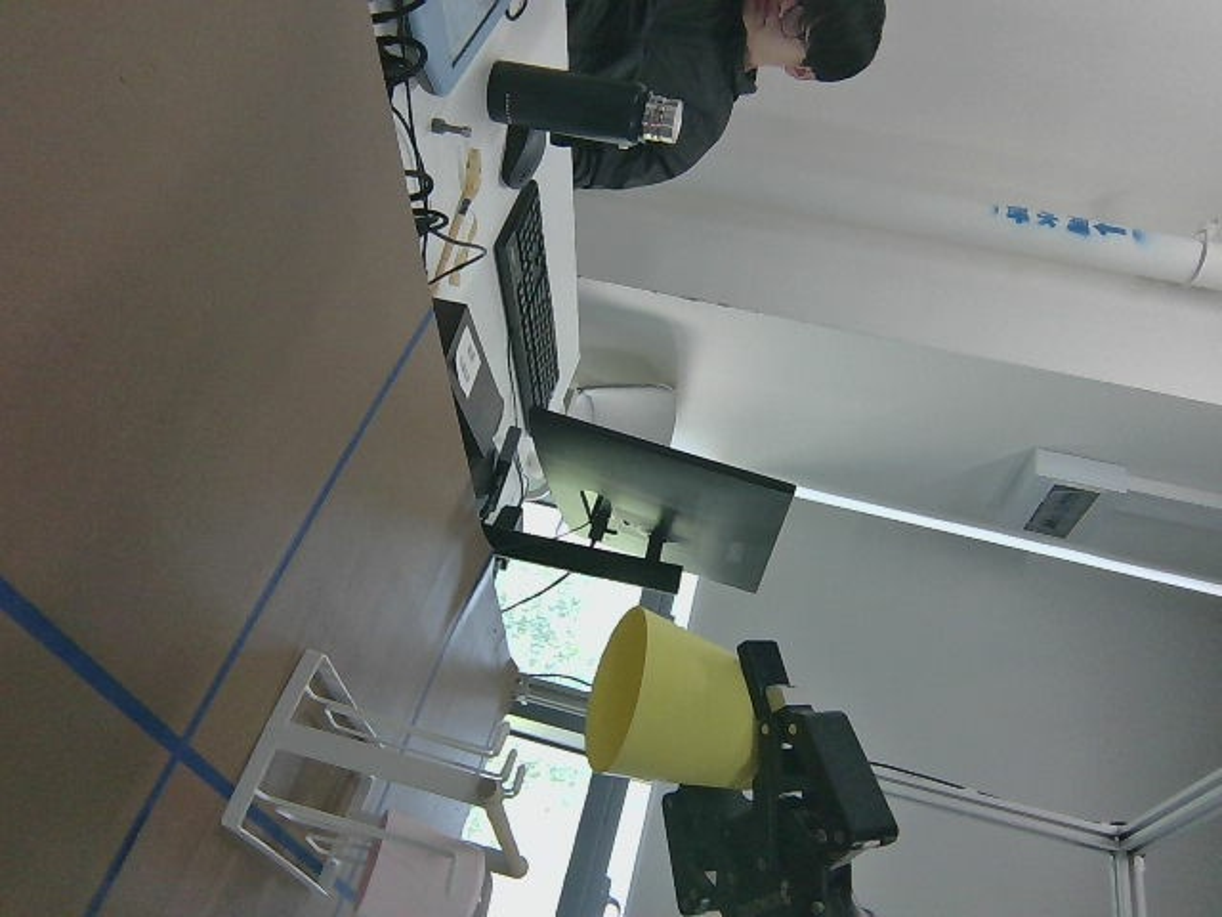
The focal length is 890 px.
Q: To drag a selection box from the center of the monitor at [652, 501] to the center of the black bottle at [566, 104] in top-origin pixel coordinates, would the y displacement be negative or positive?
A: negative
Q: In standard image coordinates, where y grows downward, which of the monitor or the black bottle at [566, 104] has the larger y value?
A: the monitor
